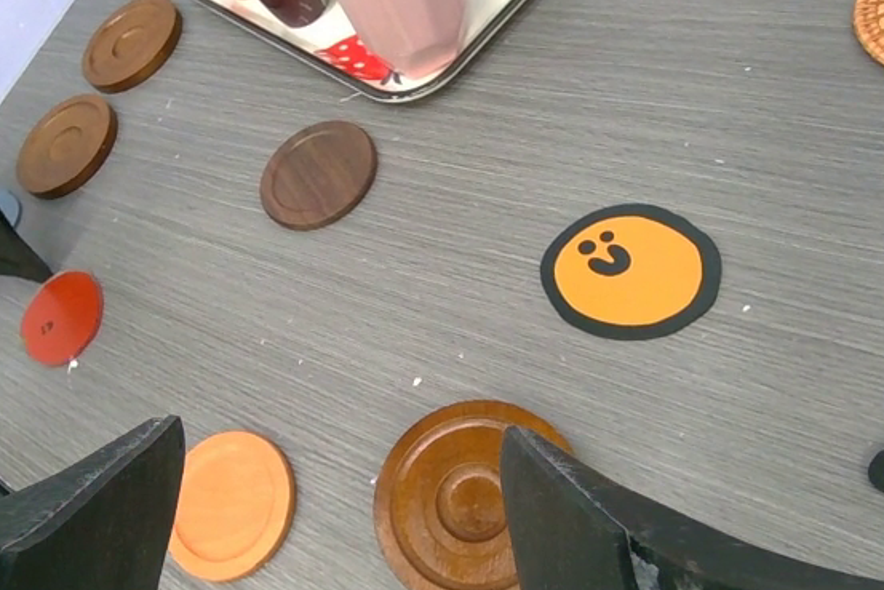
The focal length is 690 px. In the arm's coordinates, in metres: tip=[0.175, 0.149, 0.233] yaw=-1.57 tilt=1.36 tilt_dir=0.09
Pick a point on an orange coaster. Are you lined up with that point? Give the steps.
Orange coaster: pixel (234, 510)
Going straight down, the gripper lands at: (532, 584)
Error right in the image ≈ -0.167 m
Error up in the image ≈ 0.051 m
Image right, in the arm's axes = (cos(yaw), sin(yaw)) = (cos(-1.57), sin(-1.57)) = (0.001, -1.000)
Image up, in the arm's axes = (-sin(yaw), cos(yaw)) = (1.000, 0.001)
Move = error right · image right + error up · image up = -0.167 · (0.001, -1.000) + 0.051 · (1.000, 0.001) = (0.051, 0.167) m
New position = tip + move = (0.175, 0.149) + (0.051, 0.167) = (0.226, 0.316) m
Length of the move = √(0.051² + 0.167²) = 0.175 m
Lined up (within 0.02 m)? 0.175 ≥ 0.02, so no
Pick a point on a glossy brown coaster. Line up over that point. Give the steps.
Glossy brown coaster: pixel (437, 498)
Going straight down, the gripper lands at: (532, 584)
Error right in the image ≈ -0.042 m
Error up in the image ≈ 0.045 m
Image right, in the arm's axes = (cos(yaw), sin(yaw)) = (cos(-1.57), sin(-1.57)) = (0.001, -1.000)
Image up, in the arm's axes = (-sin(yaw), cos(yaw)) = (1.000, 0.001)
Move = error right · image right + error up · image up = -0.042 · (0.001, -1.000) + 0.045 · (1.000, 0.001) = (0.045, 0.042) m
New position = tip + move = (0.175, 0.149) + (0.045, 0.042) = (0.220, 0.191) m
Length of the move = √(0.045² + 0.042²) = 0.062 m
Lined up before moving (within 0.02 m)? 0.062 ≥ 0.02, so no
